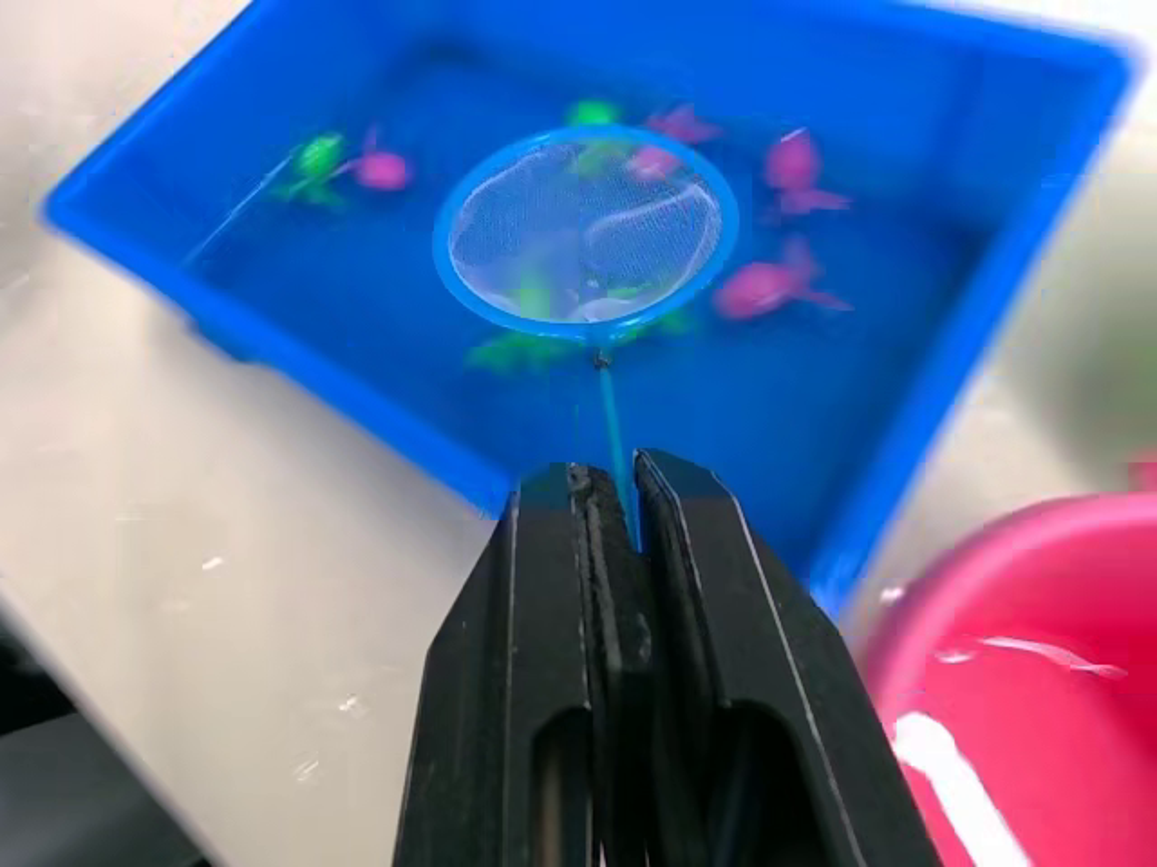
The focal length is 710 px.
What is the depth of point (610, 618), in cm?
6.4
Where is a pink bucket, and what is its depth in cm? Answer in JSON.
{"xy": [1009, 669], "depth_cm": 19.5}
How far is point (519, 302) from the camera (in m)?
0.19
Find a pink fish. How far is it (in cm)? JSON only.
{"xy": [792, 158], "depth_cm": 25.6}
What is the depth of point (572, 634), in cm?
5.9
